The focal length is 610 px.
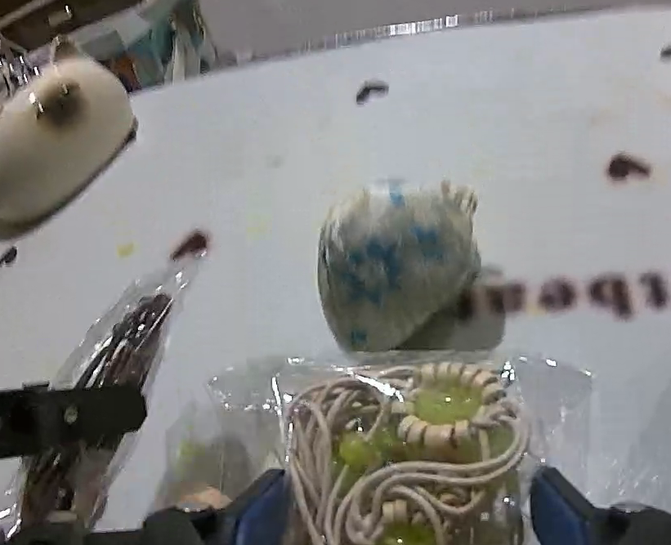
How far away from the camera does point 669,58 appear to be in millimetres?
429

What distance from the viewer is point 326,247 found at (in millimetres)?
260

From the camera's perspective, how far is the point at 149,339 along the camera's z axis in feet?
0.78

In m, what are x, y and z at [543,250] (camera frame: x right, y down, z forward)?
(0.115, -0.013, 0.324)

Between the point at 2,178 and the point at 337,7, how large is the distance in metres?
0.86

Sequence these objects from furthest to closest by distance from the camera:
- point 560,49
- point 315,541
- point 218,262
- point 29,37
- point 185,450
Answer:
point 29,37, point 560,49, point 218,262, point 185,450, point 315,541

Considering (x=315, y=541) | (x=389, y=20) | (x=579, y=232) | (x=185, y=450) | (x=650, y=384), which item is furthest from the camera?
(x=389, y=20)

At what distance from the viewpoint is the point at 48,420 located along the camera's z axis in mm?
156

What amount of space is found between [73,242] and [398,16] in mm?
899

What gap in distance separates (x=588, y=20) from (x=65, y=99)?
48.7cm

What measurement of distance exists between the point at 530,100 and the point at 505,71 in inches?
2.10

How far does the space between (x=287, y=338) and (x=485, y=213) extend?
139 mm

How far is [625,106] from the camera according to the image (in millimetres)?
396

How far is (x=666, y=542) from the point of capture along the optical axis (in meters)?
0.07

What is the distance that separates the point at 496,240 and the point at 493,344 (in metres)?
0.07

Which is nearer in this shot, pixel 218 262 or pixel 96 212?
pixel 218 262

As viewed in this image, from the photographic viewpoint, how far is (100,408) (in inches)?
7.07

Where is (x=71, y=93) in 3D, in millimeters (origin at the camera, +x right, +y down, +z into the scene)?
(-249, -169, 515)

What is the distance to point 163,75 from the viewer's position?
1.05 metres

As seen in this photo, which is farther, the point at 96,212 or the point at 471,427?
the point at 96,212

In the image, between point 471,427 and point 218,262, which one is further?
point 218,262

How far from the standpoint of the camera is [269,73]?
0.59m

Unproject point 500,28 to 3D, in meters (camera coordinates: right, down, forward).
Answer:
(0.149, -0.234, 0.528)
